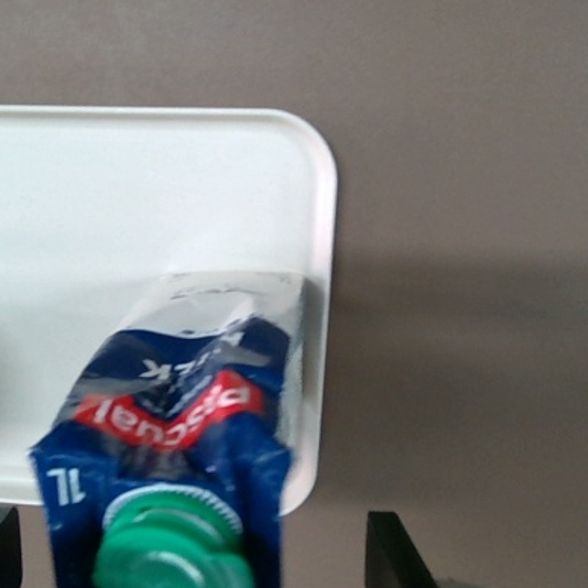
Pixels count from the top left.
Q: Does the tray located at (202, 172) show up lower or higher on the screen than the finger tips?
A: Higher.
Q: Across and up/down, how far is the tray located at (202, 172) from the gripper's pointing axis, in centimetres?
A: Left by 0.5cm / up by 11.4cm.
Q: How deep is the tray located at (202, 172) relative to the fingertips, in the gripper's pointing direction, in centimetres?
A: Roughly 14.3cm.
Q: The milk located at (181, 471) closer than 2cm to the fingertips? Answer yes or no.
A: no
